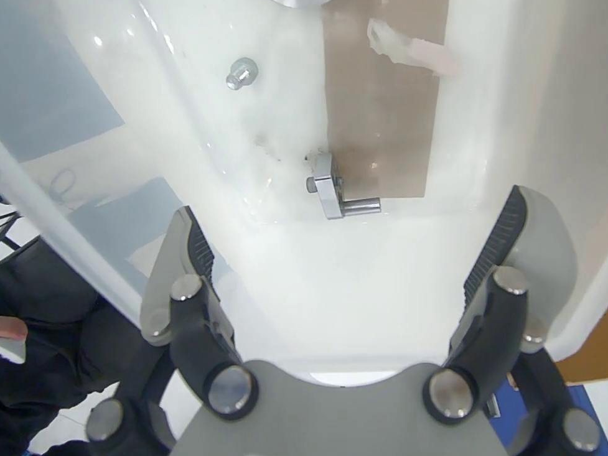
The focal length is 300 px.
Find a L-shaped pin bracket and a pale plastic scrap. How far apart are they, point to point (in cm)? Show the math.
L-shaped pin bracket: at (332, 195), depth ≈ 17.4 cm
Pale plastic scrap: at (407, 53), depth ≈ 15.0 cm
Offset in the image plane ≈ 8.1 cm
Depth offset = 17.4 - 15.0 = 2.4 cm
Straight-line distance = √(offset in the image plane² + depth offset²) = √(8.1² + 2.4²) = 8.4 cm
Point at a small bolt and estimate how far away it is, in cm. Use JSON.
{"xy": [239, 73], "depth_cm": 14.7}
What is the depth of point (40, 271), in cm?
59.9
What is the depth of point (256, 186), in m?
0.202
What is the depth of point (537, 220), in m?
0.090
